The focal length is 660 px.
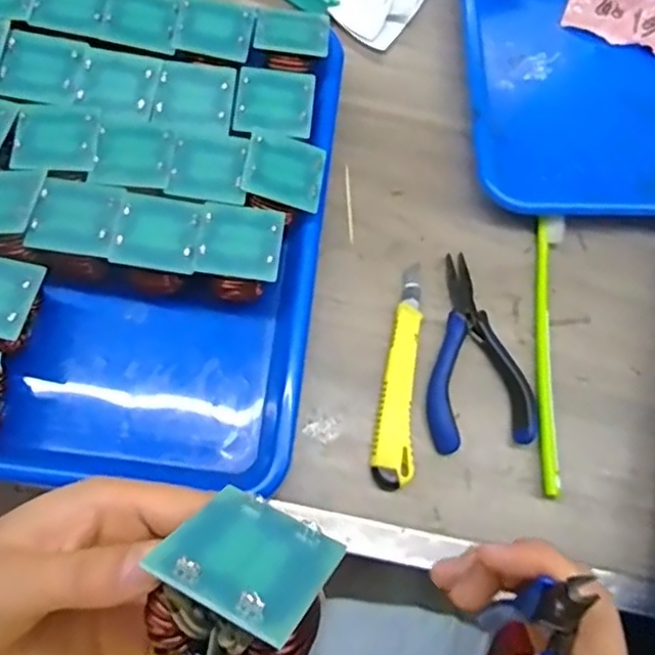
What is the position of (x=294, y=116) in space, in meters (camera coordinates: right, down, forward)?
(-0.021, -0.132, 0.409)

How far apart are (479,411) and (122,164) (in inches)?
10.29

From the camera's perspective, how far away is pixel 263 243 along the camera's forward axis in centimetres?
37.6

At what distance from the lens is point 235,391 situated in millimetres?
391

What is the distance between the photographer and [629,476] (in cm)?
40.0

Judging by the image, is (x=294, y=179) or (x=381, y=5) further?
(x=381, y=5)

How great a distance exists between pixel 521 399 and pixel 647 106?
269 mm

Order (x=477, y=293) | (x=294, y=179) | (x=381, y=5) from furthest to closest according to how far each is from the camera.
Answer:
(x=381, y=5) > (x=477, y=293) > (x=294, y=179)

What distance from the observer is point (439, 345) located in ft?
1.350

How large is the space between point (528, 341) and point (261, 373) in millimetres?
173

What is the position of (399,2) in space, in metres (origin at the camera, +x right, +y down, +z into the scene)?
(0.054, -0.242, 0.488)

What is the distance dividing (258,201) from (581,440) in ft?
0.808

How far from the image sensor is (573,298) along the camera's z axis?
0.437m

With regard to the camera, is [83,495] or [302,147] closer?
[83,495]

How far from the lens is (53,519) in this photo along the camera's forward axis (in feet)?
0.703

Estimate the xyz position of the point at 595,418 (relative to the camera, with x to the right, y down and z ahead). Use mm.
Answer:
(168, 57, 410)

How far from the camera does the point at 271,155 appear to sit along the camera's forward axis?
390 mm

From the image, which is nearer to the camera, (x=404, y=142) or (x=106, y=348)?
(x=106, y=348)

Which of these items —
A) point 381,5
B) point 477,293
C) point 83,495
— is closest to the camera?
point 83,495

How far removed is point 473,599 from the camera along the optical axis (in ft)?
0.741

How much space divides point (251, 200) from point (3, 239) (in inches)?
5.53

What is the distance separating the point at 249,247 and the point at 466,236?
6.13 inches

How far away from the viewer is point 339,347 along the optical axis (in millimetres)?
410
